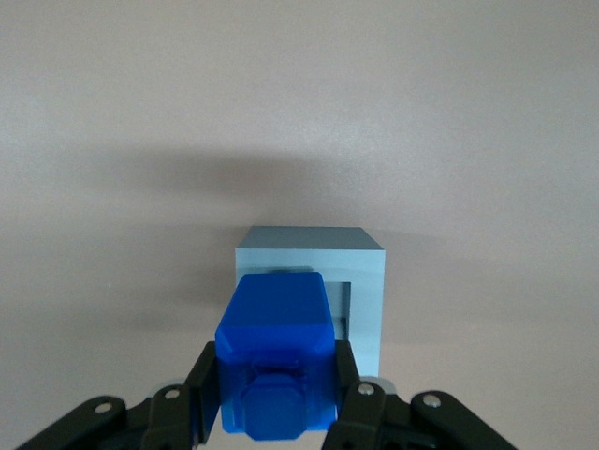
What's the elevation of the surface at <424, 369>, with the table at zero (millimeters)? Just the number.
0
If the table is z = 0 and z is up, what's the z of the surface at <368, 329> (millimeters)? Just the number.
75
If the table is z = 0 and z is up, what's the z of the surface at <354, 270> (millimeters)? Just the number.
75
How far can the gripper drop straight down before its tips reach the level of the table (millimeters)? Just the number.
148
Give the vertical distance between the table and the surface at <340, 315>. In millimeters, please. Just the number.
68
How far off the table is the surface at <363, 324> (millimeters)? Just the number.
75
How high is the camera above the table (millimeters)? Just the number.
292
